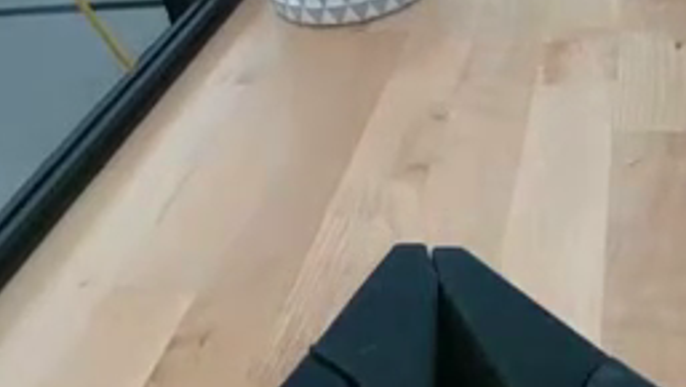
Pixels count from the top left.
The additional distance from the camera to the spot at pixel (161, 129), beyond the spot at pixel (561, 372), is 480 mm.
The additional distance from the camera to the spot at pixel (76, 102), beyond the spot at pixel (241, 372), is 2115 mm.
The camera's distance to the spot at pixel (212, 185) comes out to 491 mm.
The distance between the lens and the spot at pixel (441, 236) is 419 mm.
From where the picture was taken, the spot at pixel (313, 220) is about 448 mm away.
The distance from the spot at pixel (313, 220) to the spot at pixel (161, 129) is 155 mm.
